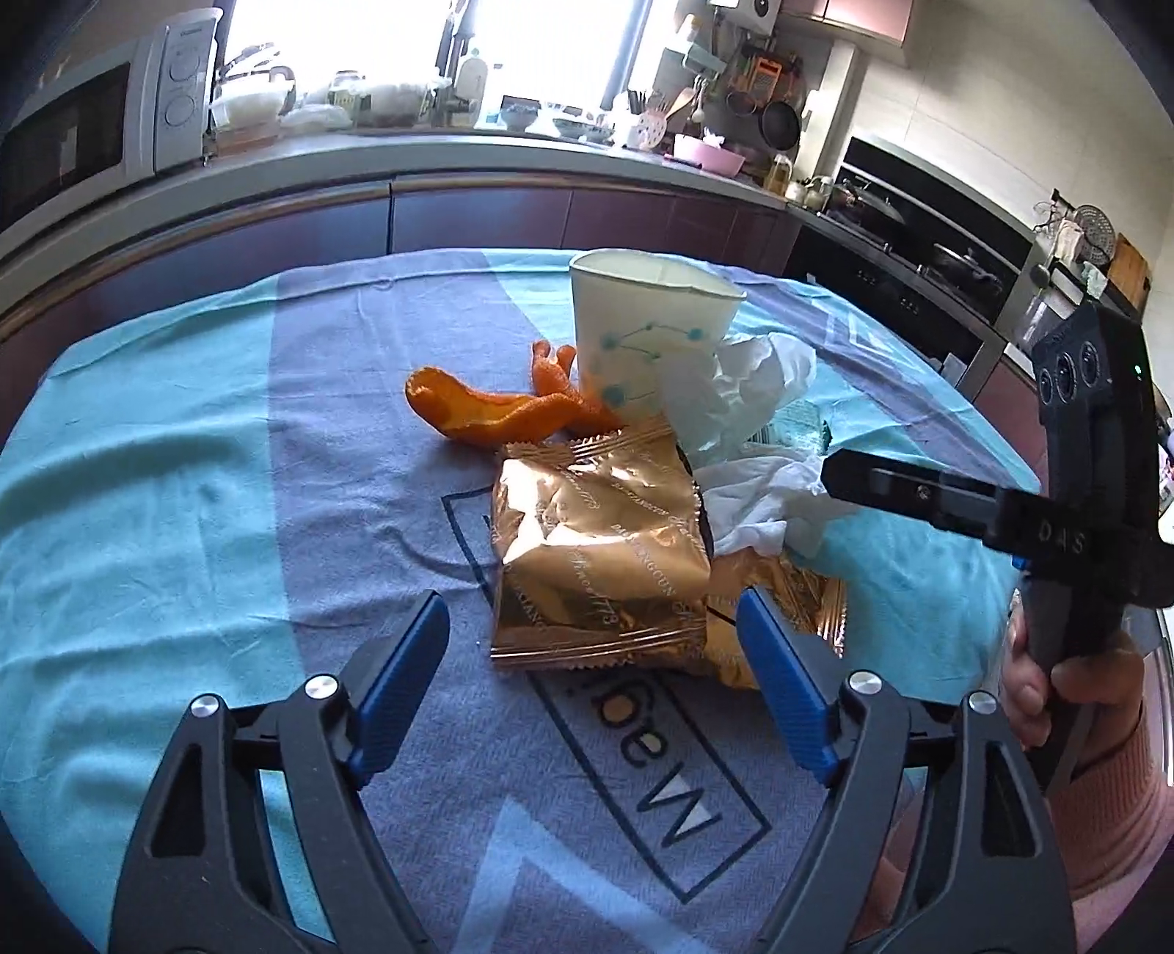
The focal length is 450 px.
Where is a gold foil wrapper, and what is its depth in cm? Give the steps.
Pixel: (596, 521)
Edges: (496, 552), (701, 534)
Size in pixels = sqrt((701 - 496)**2 + (552 - 534)**2) = 206 px
Physical size ~ 6.4 cm
Depth = focal length * physical size / size in pixels = 450 * 6.4 / 206 = 14.0 cm
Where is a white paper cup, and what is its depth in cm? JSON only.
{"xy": [642, 306], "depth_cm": 17.6}
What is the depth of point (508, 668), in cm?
12.8
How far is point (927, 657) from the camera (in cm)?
16.1
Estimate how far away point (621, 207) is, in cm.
78.7
